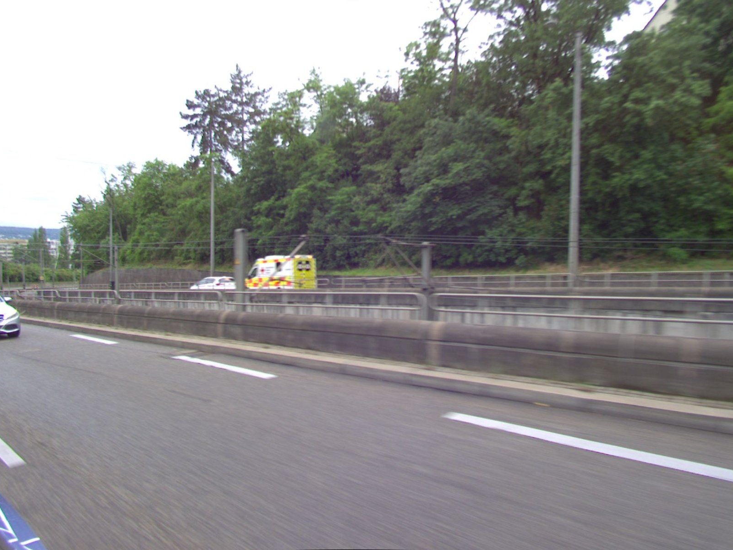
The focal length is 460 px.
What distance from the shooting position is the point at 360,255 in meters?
32.8

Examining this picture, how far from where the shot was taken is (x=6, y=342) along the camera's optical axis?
434 inches

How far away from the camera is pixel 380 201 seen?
33.3m

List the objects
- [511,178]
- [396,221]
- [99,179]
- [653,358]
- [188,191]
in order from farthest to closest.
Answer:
[99,179] > [188,191] > [396,221] > [511,178] > [653,358]

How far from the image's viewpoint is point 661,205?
21.0 metres

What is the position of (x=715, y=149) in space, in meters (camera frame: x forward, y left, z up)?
(19.30, -14.48, 5.08)

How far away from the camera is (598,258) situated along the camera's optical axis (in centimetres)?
2310

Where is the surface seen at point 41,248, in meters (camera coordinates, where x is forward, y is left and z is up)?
(56.71, 41.02, 3.31)

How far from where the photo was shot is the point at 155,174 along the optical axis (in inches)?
2404

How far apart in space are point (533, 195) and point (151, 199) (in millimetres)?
49755

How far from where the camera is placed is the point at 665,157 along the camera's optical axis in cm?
2125

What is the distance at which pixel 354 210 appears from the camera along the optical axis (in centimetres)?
3740

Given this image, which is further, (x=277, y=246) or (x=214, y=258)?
(x=214, y=258)

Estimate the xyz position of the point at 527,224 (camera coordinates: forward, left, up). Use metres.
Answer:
(24.64, -8.59, 2.63)

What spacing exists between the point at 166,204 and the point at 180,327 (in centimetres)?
5790

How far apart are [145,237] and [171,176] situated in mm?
10499

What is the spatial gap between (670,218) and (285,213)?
31071 millimetres

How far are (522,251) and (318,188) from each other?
17249 mm

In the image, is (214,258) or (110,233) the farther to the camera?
(110,233)

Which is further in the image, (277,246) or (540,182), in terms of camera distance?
(277,246)

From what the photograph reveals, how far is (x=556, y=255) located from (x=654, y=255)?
4316mm

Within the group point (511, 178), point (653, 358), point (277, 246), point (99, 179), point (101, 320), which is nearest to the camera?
point (653, 358)

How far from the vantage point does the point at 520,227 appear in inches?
971
